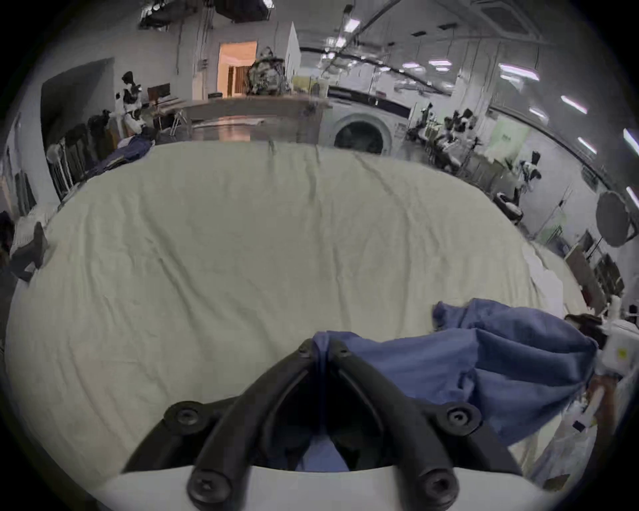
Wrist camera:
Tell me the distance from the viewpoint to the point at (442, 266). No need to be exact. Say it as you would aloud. three hundred ten millimetres
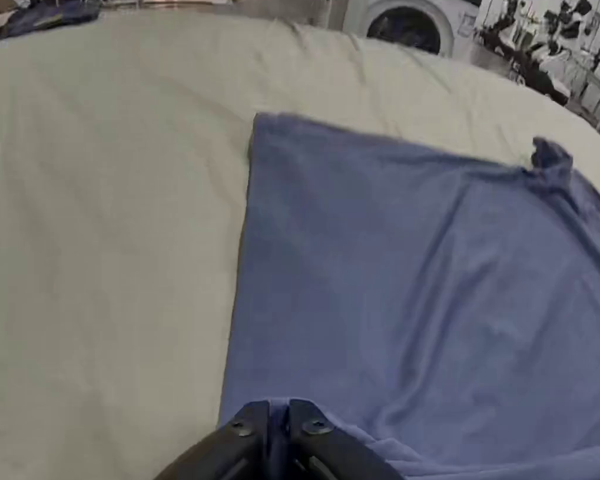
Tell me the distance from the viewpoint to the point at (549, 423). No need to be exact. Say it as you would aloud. two hundred five millimetres
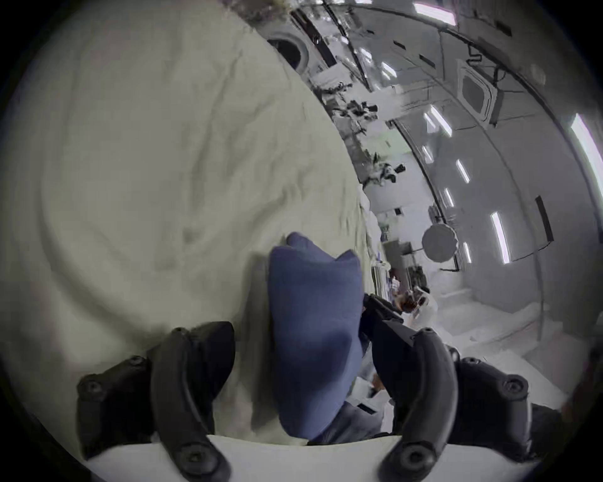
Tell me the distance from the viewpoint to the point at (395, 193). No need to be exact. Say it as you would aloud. four thousand five hundred eighteen millimetres
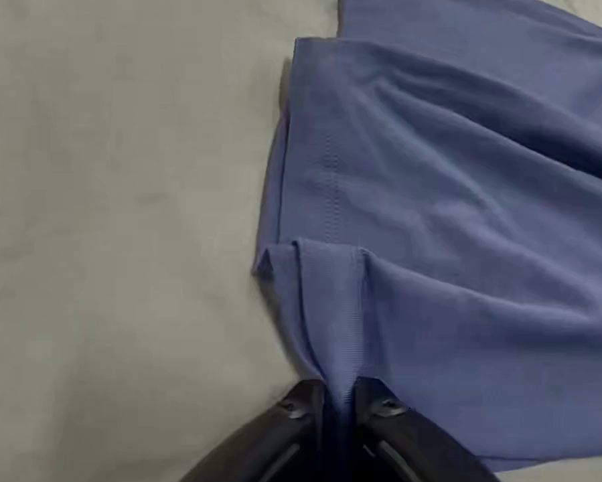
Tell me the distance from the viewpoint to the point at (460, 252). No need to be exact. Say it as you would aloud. one hundred sixty-eight millimetres
